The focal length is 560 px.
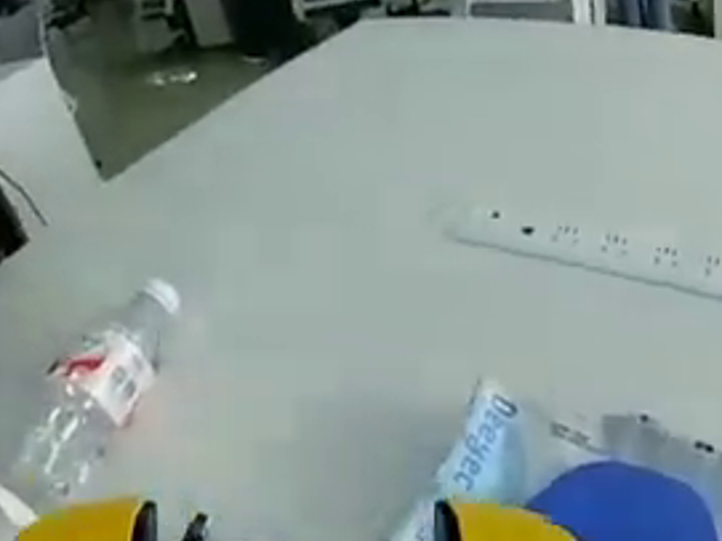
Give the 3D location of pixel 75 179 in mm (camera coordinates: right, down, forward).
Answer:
(-1072, -343, 1918)

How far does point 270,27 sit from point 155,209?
10.697 feet

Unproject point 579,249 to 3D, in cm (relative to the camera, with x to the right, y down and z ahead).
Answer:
(16.6, -1.5, 40.4)

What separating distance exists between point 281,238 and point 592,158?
11.89 inches

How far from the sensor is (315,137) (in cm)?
63.6

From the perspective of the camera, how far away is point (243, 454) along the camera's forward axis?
12.39 inches

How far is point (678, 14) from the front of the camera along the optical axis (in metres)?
2.247

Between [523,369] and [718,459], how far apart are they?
134 mm

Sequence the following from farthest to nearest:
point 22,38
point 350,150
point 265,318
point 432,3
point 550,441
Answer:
point 432,3, point 22,38, point 350,150, point 265,318, point 550,441

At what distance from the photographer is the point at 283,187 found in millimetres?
558

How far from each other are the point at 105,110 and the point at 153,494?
3859 mm

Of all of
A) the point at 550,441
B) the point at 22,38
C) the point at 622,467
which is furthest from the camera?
the point at 22,38

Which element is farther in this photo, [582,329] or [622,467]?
[582,329]

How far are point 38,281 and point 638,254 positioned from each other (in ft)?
1.804

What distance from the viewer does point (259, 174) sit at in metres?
0.589

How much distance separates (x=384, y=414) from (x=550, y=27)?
75.7cm

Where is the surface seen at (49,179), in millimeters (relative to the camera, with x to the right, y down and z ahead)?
(-1136, -332, 1820)

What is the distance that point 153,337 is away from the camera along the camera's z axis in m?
0.368

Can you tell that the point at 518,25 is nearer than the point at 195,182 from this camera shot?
No

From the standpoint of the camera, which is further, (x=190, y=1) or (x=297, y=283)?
(x=190, y=1)

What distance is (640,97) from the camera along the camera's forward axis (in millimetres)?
584

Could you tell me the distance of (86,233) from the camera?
0.565 metres

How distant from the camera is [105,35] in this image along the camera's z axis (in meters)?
4.604
